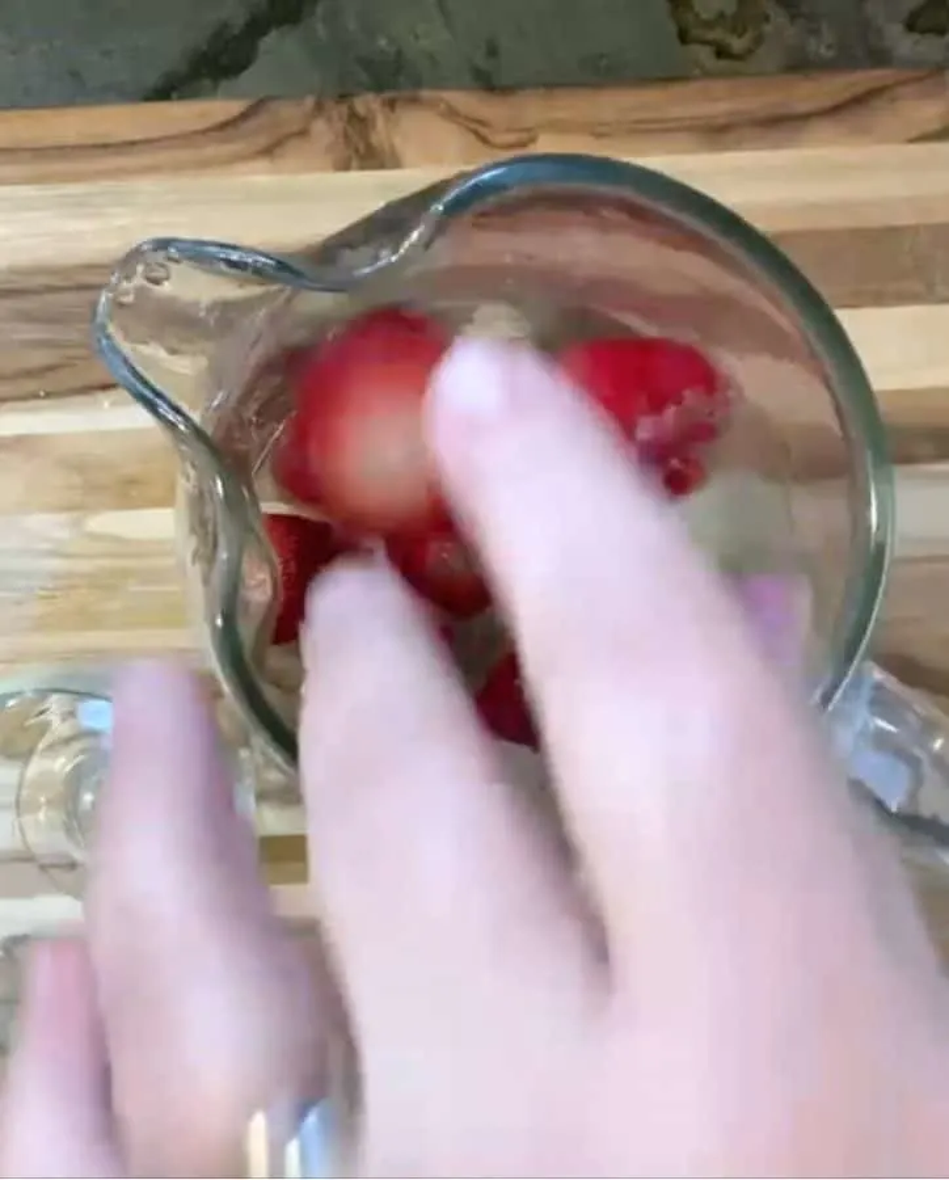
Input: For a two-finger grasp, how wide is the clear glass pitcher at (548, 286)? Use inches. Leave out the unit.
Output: 6.1
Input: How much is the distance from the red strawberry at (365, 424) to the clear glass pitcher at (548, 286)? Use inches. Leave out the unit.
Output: 2.1
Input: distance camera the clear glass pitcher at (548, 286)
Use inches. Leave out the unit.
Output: 22.0
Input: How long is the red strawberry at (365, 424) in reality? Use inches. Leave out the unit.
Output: 1.6
